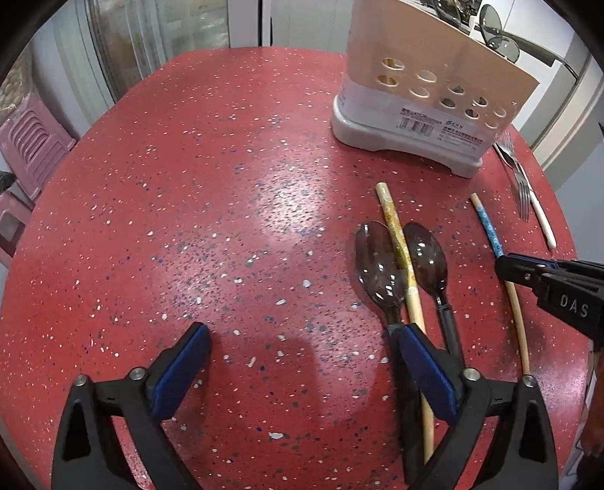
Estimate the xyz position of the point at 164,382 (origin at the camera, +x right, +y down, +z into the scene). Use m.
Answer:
(-0.048, 0.047, 0.060)

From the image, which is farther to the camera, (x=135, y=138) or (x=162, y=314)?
(x=135, y=138)

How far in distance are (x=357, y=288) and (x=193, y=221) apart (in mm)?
109

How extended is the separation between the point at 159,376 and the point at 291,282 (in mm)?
82

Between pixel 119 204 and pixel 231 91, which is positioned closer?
pixel 119 204

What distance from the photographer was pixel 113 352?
96mm

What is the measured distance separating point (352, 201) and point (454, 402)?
0.431 feet

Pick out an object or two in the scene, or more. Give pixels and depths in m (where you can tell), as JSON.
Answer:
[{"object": "pink stool", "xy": [28, 135]}, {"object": "blue chopstick", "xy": [490, 230], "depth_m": 0.148}, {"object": "yellow-patterned chopstick", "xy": [401, 249], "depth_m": 0.132}]

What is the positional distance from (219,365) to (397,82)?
200 millimetres

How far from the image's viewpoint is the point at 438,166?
182 mm

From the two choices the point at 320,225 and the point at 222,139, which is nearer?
the point at 320,225

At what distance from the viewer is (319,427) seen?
91 millimetres

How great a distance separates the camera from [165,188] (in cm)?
15.2

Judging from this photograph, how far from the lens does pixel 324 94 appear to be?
227 mm

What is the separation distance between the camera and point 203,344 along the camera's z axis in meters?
0.098

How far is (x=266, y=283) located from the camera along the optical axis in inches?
4.90

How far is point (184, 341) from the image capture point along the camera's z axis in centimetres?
8.7

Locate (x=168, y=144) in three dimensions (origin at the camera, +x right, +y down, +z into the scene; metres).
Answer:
(-0.123, -0.095, 0.176)
